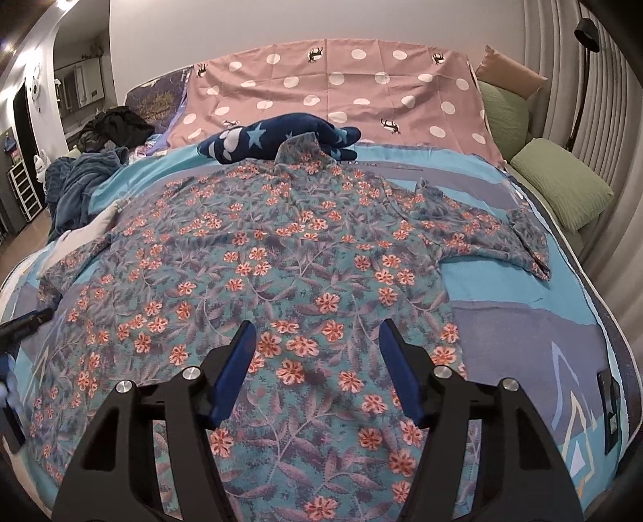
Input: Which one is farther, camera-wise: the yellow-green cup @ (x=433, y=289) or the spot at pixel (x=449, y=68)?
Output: The camera can't see the yellow-green cup from here.
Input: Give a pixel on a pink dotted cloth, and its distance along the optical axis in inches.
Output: (x=342, y=80), 34.1 inches
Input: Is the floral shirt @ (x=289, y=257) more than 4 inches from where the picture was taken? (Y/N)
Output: Y
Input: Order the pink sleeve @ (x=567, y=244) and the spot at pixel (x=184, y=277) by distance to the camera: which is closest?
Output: I don't see any pink sleeve in this image.
